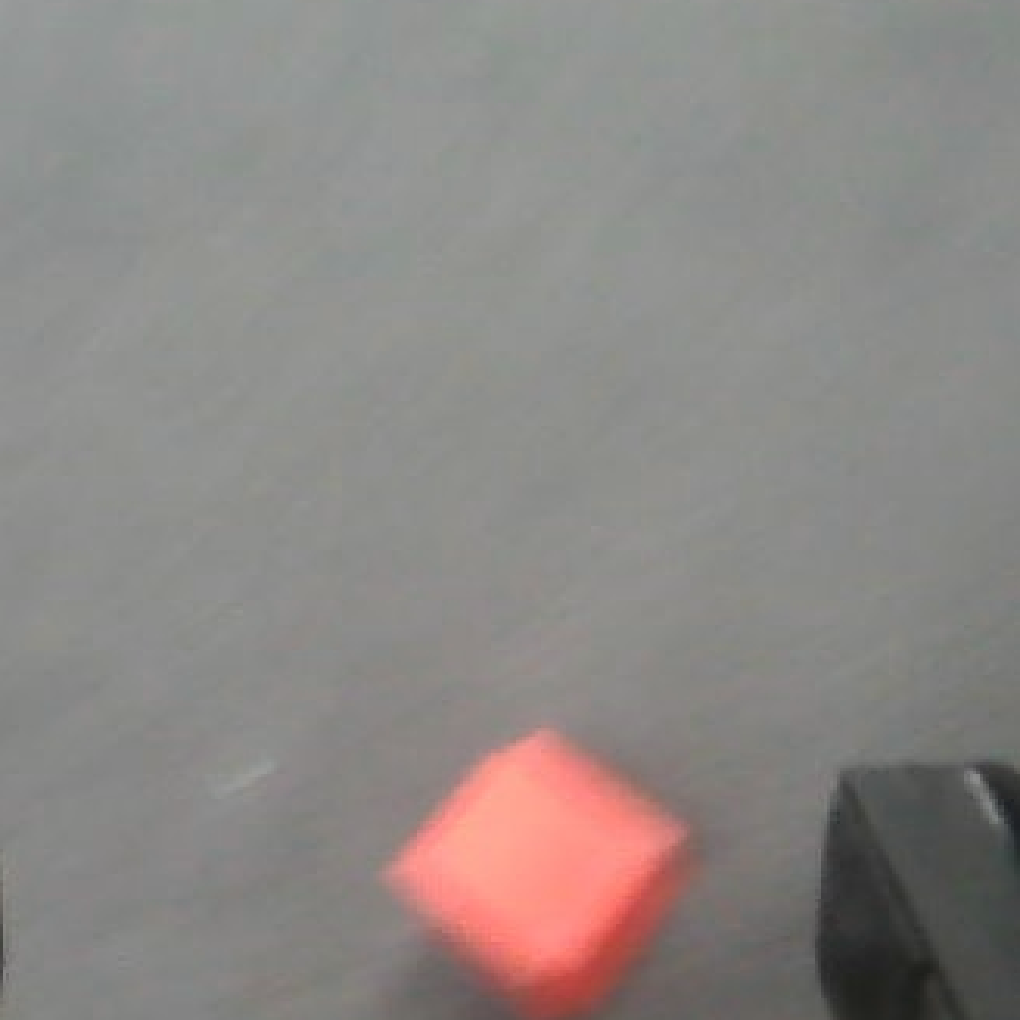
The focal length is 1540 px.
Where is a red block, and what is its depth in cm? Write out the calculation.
Location: (548, 872)
Opposite edges: (455, 789), (639, 952)
Size in the image = sqrt((639 - 455)^2 + (952 - 789)^2) = 246 px
Real size: about 5.0 cm
Distance = focal length * real size / size in the image = 1540 * 5.0 / 246 = 31.3 cm
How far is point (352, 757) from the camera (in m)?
0.35
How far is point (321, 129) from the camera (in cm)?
45.5
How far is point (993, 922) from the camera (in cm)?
10.0
